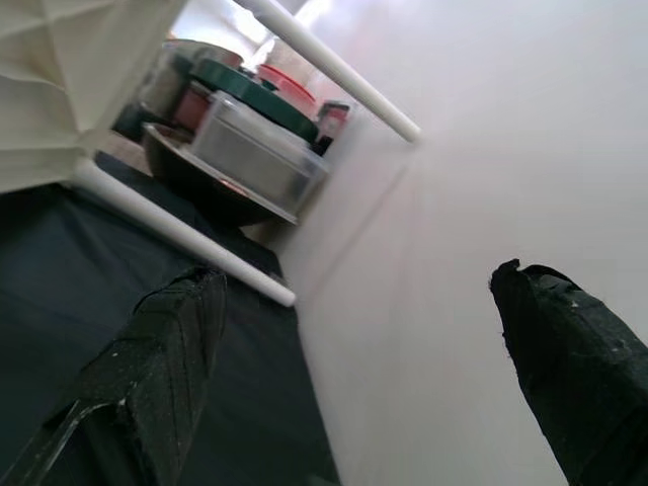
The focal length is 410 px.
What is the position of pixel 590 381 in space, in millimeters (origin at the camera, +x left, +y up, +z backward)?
(-43, -23, -68)

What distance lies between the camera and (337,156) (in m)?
0.90

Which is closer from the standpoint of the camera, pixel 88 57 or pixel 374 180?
pixel 88 57

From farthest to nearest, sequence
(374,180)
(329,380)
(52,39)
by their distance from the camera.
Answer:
(374,180) → (329,380) → (52,39)

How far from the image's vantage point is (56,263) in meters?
0.41

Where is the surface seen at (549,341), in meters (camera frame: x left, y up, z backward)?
(-0.043, -0.020, -0.079)

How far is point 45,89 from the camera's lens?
14.64 inches

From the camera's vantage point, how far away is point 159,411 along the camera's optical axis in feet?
0.22

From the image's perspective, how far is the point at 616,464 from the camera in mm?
64

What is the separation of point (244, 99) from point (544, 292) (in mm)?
867

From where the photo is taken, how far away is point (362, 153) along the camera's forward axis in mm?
814

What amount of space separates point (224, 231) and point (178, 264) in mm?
293

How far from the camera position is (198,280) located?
9.2 centimetres

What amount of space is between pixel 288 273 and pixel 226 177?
233 millimetres

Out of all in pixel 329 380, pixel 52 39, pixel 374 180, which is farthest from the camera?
pixel 374 180

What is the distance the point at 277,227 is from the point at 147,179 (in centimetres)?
29.8

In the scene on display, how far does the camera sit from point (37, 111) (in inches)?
15.19

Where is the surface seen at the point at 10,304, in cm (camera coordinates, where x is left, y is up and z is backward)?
(25.3, -5.2, -32.8)

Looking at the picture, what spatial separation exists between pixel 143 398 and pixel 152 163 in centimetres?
92.5

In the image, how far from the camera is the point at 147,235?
2.019 feet

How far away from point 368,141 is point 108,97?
0.47m

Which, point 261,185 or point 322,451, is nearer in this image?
point 322,451

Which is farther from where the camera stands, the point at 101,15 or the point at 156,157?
the point at 156,157
